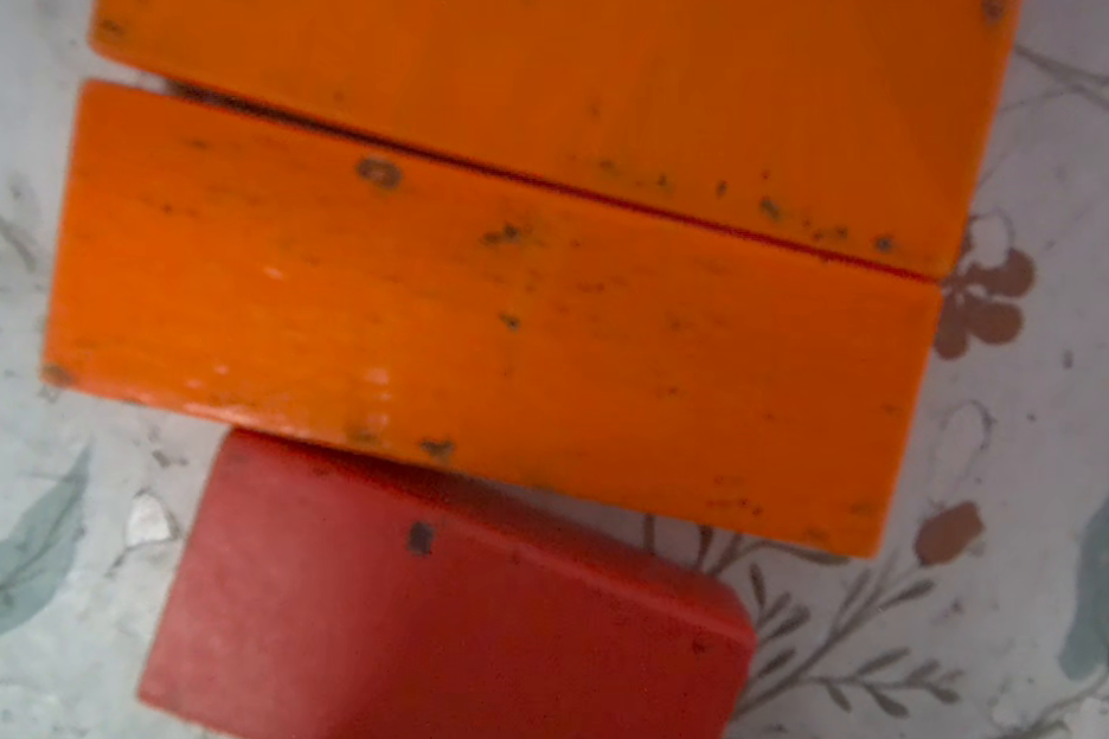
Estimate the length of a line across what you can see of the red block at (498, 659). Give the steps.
Real size ≈ 6.0 cm
Opposite edges: (184, 551), (722, 737)
Apparent size = √((722 − 184)² + (737 − 551)²) = 569 px
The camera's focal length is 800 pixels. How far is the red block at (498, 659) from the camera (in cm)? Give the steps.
Distance = focal length × real size / apparent size = 800 × 6.0 / 569 = 8.4 cm
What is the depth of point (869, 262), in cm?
8.4
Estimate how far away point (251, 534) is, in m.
0.08
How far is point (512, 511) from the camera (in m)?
0.09
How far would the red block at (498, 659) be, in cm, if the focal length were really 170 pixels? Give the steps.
Distance = focal length × real size / apparent size = 170 × 6.0 / 569 = 1.8 cm
